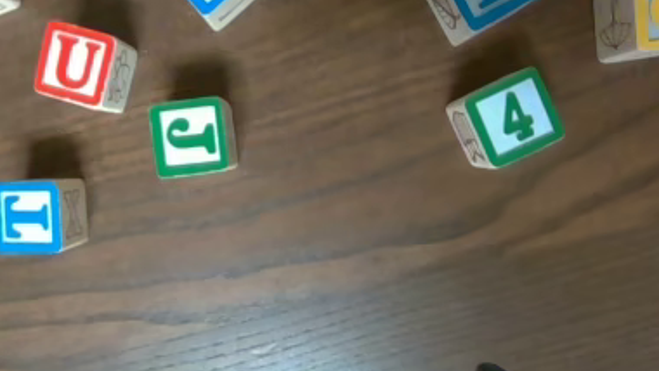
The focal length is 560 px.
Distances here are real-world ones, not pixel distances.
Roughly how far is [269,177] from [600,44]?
14.9 centimetres

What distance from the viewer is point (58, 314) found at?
0.256 meters

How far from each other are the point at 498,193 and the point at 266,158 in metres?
0.104

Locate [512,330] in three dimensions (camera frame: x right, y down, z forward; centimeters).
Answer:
(8.2, 6.6, 26.3)

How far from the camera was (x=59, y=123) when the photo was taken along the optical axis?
251 millimetres

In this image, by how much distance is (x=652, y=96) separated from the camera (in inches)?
10.20

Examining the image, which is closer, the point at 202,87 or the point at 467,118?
the point at 467,118

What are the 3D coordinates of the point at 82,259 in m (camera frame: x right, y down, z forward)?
(-0.118, 0.035, 0.255)

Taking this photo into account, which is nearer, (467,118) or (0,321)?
(467,118)

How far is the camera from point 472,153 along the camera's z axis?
0.246 m

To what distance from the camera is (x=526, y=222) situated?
0.855ft

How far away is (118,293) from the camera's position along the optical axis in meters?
0.257

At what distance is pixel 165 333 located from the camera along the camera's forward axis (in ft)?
0.848

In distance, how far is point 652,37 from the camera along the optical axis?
0.744 feet

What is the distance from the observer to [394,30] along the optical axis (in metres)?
0.254

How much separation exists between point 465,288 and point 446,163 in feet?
0.187

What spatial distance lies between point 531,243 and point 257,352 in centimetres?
13.3

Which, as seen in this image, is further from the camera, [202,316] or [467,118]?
[202,316]

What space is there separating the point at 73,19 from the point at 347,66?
0.127 metres

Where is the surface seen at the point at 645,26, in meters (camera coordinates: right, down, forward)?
(0.115, -0.058, 0.227)

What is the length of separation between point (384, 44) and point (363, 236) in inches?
3.35
